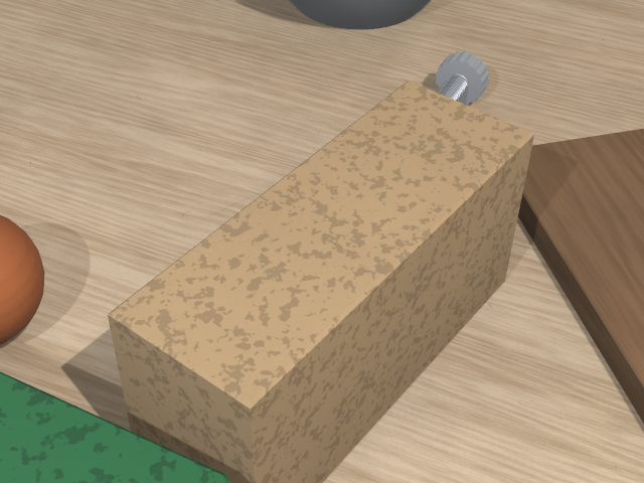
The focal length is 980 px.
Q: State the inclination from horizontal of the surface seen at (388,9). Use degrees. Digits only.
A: 56
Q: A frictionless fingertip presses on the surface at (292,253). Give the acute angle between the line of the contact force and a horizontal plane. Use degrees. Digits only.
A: 90
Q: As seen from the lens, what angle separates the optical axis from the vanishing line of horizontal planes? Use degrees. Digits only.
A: 43
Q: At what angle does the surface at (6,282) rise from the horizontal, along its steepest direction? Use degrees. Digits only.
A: 63
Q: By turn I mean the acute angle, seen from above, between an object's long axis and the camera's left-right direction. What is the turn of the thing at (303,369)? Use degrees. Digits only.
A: 52
